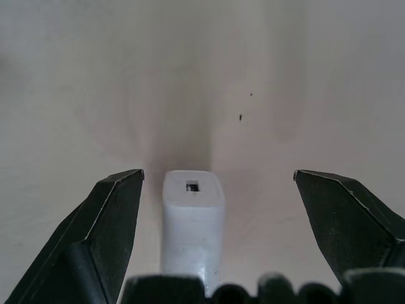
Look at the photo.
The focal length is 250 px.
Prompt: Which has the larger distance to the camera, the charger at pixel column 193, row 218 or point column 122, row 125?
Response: point column 122, row 125

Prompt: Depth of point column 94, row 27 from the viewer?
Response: around 10.4 cm

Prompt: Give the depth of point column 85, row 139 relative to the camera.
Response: around 11.5 cm

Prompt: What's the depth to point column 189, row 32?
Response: around 10.8 cm

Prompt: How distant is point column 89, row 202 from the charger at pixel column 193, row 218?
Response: around 4.0 cm

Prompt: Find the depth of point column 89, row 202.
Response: around 6.8 cm

